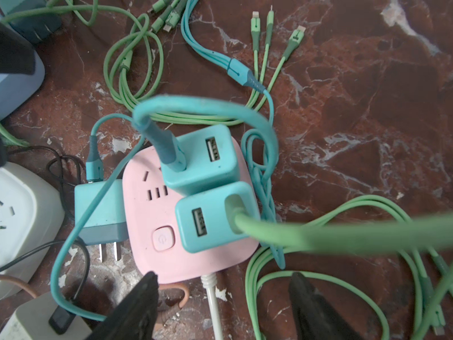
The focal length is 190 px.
If the camera rolled a half turn around its lens axis, which side of the image would the white socket at (0, 211) be on, left or right?
right

For the pale blue socket at (0, 88) to be deleted by the crop, which half of the frame should be trimmed off, right or left?
left

From the camera's view, is it false that the white socket at (0, 211) is to the right of the gripper?
yes

